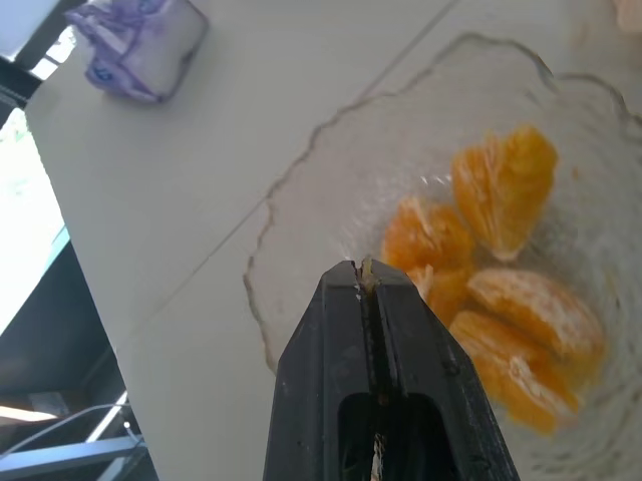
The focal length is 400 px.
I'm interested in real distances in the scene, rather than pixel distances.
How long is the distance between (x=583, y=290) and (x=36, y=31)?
2.871 feet

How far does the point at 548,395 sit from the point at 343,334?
128mm

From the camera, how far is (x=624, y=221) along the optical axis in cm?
17.9

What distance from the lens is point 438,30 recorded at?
0.258m

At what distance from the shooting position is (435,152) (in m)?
0.232

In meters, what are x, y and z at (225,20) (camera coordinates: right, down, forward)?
(-0.090, -0.214, 0.380)

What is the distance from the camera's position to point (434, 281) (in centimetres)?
18.8

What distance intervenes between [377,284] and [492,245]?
127 mm

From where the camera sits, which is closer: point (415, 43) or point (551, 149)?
point (551, 149)

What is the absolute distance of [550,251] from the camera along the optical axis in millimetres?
191

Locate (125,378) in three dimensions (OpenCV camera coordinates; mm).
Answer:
(-159, 114, 326)

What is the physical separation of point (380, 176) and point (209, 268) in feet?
0.506

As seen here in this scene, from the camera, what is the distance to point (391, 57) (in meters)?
0.270

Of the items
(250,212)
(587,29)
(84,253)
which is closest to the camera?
(587,29)

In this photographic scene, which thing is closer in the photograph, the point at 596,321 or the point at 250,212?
the point at 596,321

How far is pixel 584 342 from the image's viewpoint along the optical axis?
153 millimetres

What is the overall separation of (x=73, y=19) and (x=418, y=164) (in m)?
0.369

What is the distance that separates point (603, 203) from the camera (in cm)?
18.5

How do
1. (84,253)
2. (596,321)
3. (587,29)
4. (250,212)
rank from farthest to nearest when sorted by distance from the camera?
1. (84,253)
2. (250,212)
3. (587,29)
4. (596,321)

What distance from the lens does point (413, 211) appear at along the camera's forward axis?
20.3 cm

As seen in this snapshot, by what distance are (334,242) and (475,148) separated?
0.320ft

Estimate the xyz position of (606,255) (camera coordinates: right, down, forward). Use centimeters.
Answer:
(13.3, 0.6, 18.0)

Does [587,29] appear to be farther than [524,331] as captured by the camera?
Yes
